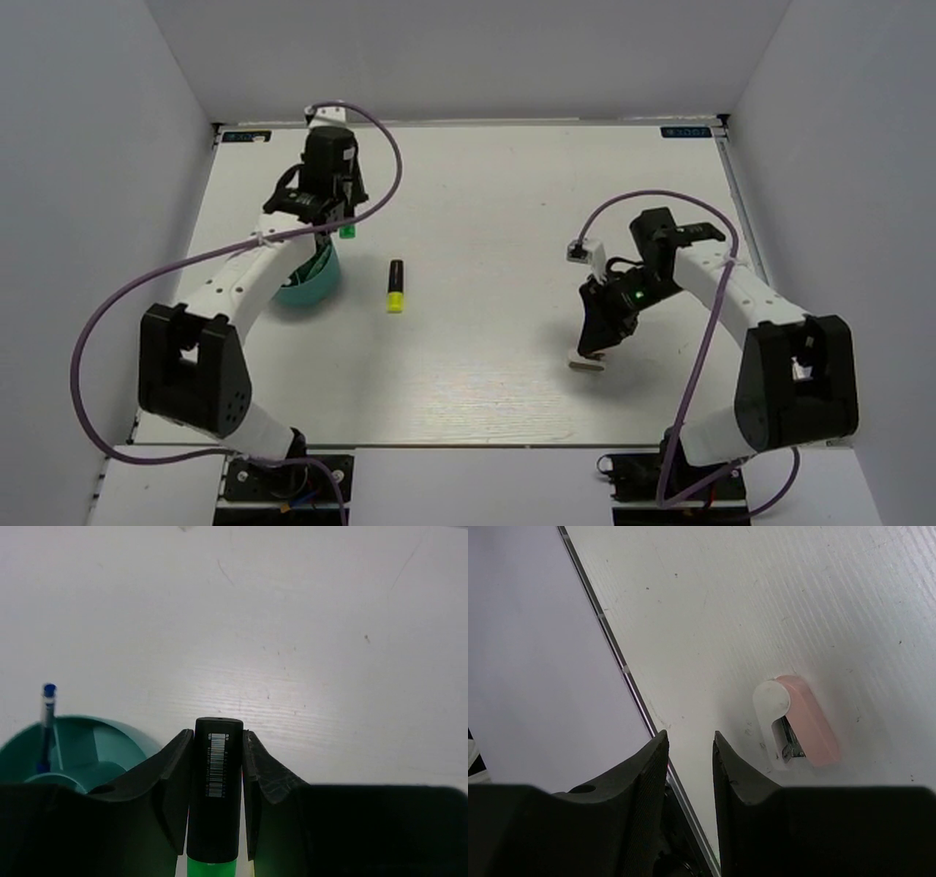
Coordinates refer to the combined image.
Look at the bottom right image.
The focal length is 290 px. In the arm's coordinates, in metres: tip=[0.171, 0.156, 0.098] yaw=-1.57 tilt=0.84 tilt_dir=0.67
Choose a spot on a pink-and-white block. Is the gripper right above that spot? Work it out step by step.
Pink-and-white block: pixel (801, 723)
Going straight down, the gripper lands at: (760, 702)
Gap right in the image ≈ 0.039 m
Gap up in the image ≈ -0.002 m
Image right, in the arm's axes = (cos(yaw), sin(yaw)) = (cos(-1.57), sin(-1.57)) = (0.001, -1.000)
Image up, in the arm's axes = (-sin(yaw), cos(yaw)) = (1.000, 0.001)
Move = gap right × image right + gap up × image up = 0.039 × (0.001, -1.000) + (-0.002) × (1.000, 0.001) = (-0.002, -0.039) m
New position = tip + move = (0.171, 0.156) + (-0.002, -0.039) = (0.169, 0.117) m
Length of the move = √((-0.002)² + (-0.039)²) = 0.039 m
Lined up (within 0.02 m)? 0.039 ≥ 0.02, so no
